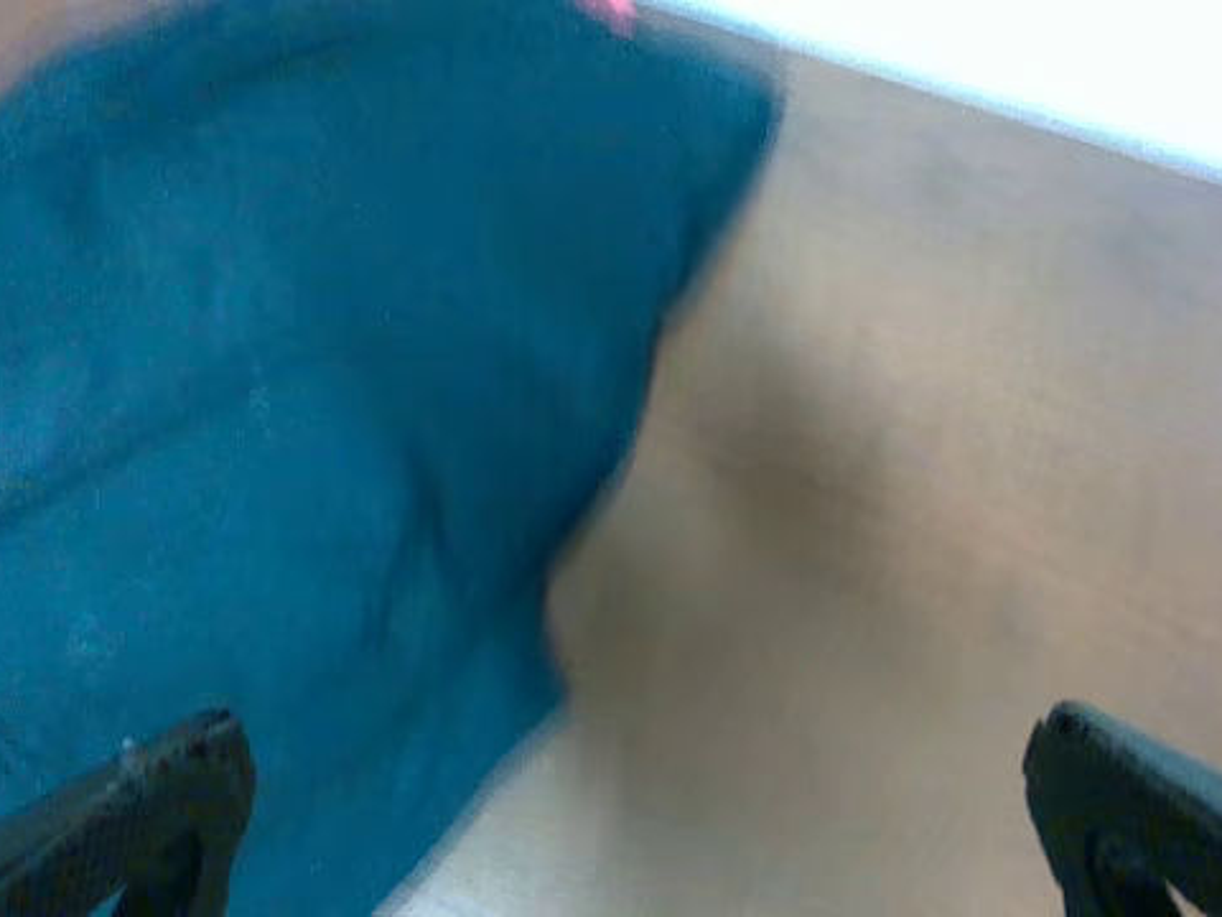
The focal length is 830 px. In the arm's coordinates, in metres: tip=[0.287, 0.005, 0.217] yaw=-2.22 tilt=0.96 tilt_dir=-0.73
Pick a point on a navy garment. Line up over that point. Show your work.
Navy garment: pixel (243, 322)
Going straight down, the gripper lands at: (559, 860)
Error right in the picture: about -0.125 m
Error up in the picture: about 0.166 m
Picture right, in the arm's axes = (cos(yaw), sin(yaw)) = (cos(-2.22), sin(-2.22)) = (-0.605, -0.797)
Picture up, in the arm's axes = (-sin(yaw), cos(yaw)) = (0.797, -0.605)
Move = error right * picture right + error up * picture up = -0.125 * (-0.605, -0.797) + 0.166 * (0.797, -0.605) = (0.208, -0.001) m
Target = tip + move = (0.287, 0.005) + (0.208, -0.001) = (0.495, 0.004) m
Distance to move = sqrt(0.208^2 + (-0.001)^2) = 0.208 m
Lined up before the move (within 0.02 m)? 0.208 >= 0.02, so no
